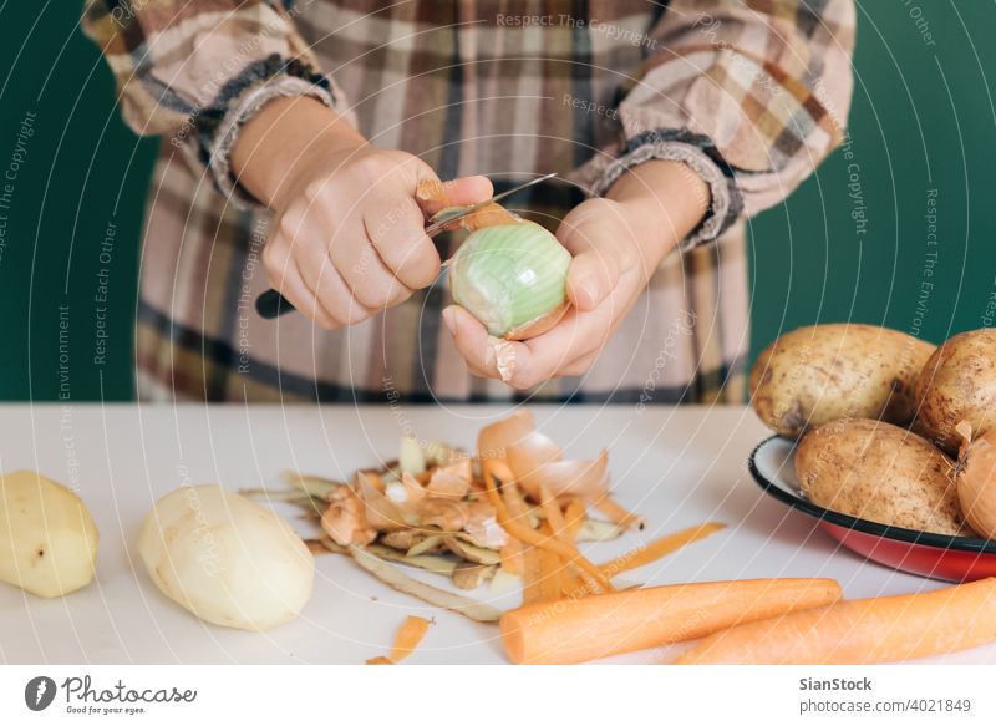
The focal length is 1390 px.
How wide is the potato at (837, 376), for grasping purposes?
Approximately 53 millimetres.
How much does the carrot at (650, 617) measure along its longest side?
Approximately 160 millimetres.
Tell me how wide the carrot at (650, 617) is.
Approximately 26 millimetres.
